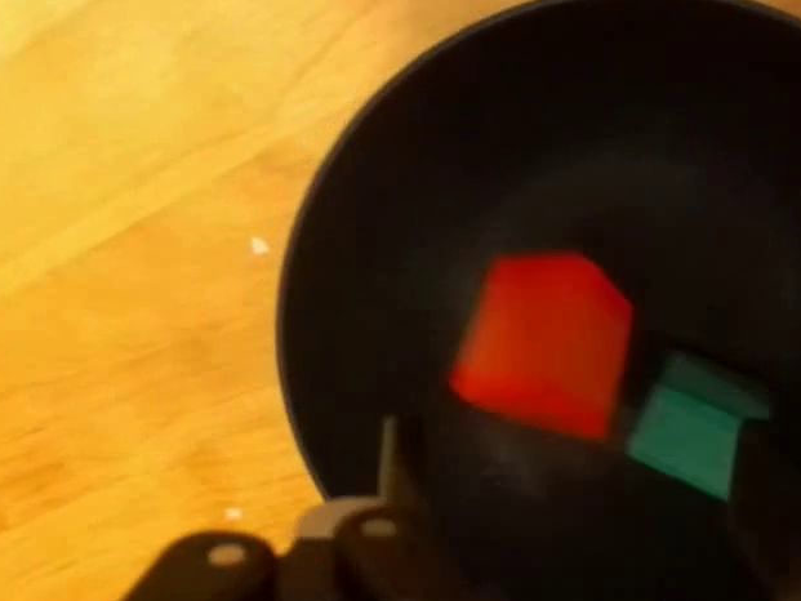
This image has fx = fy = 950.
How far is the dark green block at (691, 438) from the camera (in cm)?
26.9
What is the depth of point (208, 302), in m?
0.313
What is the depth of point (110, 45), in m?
0.290
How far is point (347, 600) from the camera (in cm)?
11.5
